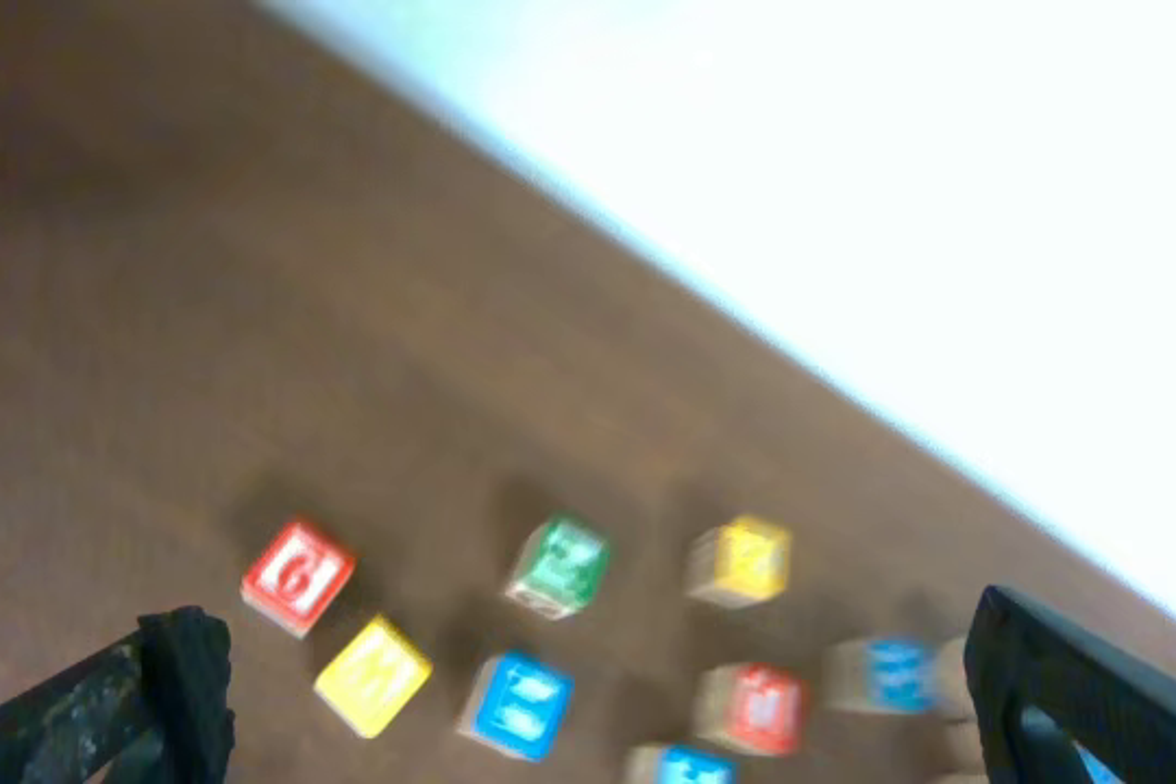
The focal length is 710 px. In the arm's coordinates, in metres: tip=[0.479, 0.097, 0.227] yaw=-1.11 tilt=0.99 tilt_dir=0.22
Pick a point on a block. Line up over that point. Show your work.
Block: at (369, 682)
Spot straight below the gripper: (384, 721)
Offset right in the image ~ -0.007 m
Offset up in the image ~ 0.013 m
Image right, in the arm's axes = (cos(yaw), sin(yaw)) = (cos(-1.11), sin(-1.11)) = (0.445, -0.896)
Image up, in the arm's axes = (-sin(yaw), cos(yaw)) = (0.896, 0.445)
Move = offset right * image right + offset up * image up = -0.007 * (0.445, -0.896) + 0.013 * (0.896, 0.445) = (0.009, 0.012) m
Target = tip + move = (0.479, 0.097) + (0.009, 0.012) = (0.488, 0.109) m
Distance to move = sqrt(0.009**2 + 0.012**2) = 0.015 m
Lined up before the move (within 0.02 m)? 0.015 < 0.02, so yes
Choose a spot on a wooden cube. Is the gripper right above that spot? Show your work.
Wooden cube: at (752, 693)
Spot straight below the gripper: (384, 721)
Offset right in the image ~ 0.162 m
Offset up in the image ~ 0.016 m
Image right, in the arm's axes = (cos(yaw), sin(yaw)) = (cos(-1.11), sin(-1.11)) = (0.445, -0.896)
Image up, in the arm's axes = (-sin(yaw), cos(yaw)) = (0.896, 0.445)
Move = offset right * image right + offset up * image up = 0.162 * (0.445, -0.896) + 0.016 * (0.896, 0.445) = (0.086, -0.138) m
Target = tip + move = (0.479, 0.097) + (0.086, -0.138) = (0.565, -0.041) m
Distance to move = sqrt(0.086**2 + (-0.138)**2) = 0.163 m
Lined up (within 0.02 m)? 0.163 >= 0.02, so no
